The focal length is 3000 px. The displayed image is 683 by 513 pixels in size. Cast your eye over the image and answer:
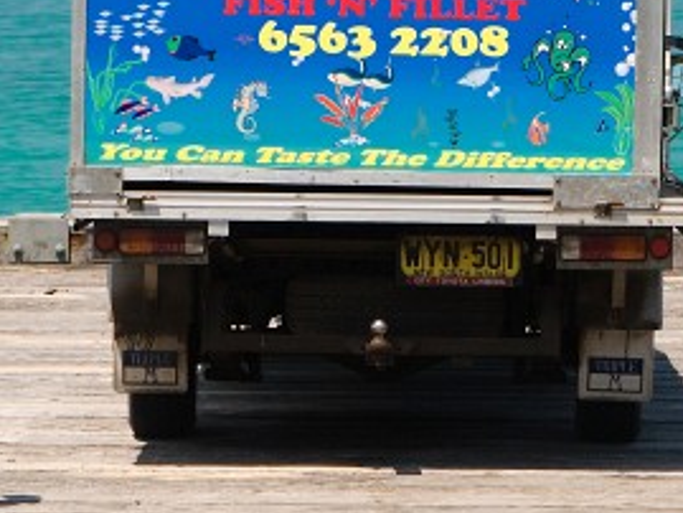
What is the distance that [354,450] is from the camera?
476 inches

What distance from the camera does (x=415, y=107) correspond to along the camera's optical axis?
459 inches

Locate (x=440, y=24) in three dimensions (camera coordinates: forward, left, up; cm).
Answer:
(1164, -38, 90)

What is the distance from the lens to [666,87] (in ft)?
40.0

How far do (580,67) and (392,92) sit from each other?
29.0 inches

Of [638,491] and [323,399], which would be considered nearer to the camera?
[638,491]

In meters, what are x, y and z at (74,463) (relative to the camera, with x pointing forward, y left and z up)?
(11.73, 1.04, -0.80)

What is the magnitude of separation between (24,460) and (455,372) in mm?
3181

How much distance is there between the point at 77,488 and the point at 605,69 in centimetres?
260

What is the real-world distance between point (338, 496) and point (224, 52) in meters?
1.84

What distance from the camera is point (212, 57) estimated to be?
11655 mm

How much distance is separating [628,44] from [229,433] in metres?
2.41

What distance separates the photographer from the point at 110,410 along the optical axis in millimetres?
12981

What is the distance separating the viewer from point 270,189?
11665 millimetres

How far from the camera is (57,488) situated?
36.6 ft

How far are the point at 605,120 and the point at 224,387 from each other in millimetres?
2868

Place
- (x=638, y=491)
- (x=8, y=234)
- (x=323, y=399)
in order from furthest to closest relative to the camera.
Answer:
1. (x=8, y=234)
2. (x=323, y=399)
3. (x=638, y=491)

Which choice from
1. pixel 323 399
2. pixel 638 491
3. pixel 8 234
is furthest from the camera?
pixel 8 234

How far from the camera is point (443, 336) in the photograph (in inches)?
467

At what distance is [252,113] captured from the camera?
11670mm

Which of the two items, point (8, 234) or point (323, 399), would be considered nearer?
point (323, 399)

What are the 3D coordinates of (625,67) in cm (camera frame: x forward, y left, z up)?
(1162, -110, 73)

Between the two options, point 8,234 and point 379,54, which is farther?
point 8,234
